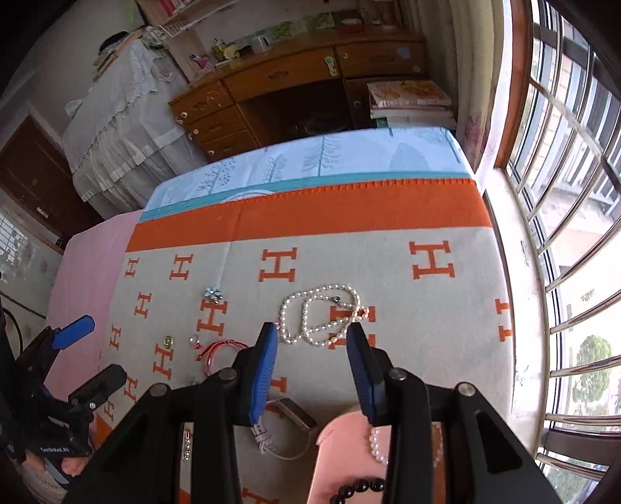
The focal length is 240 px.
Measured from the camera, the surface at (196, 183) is 43.1 cm away.
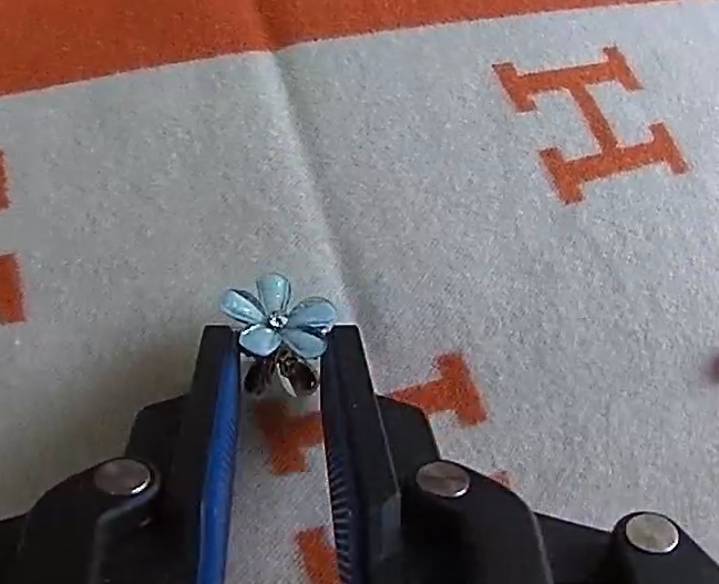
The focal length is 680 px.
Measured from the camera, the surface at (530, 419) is 14.4 cm away.
